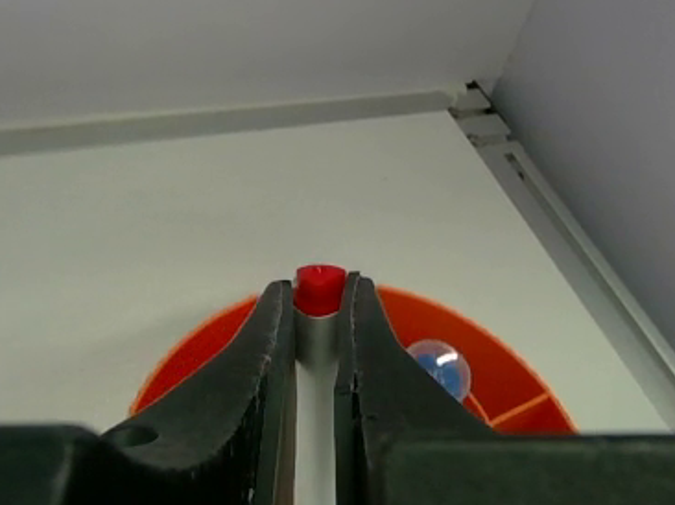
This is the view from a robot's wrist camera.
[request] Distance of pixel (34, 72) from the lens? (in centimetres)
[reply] 39.8 cm
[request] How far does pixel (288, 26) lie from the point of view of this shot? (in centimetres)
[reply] 44.4 cm
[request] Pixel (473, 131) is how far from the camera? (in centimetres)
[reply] 51.2 cm
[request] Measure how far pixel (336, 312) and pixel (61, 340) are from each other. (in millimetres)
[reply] 237 mm
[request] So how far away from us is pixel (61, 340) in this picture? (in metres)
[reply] 0.329 m
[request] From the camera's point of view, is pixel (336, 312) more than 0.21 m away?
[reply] No
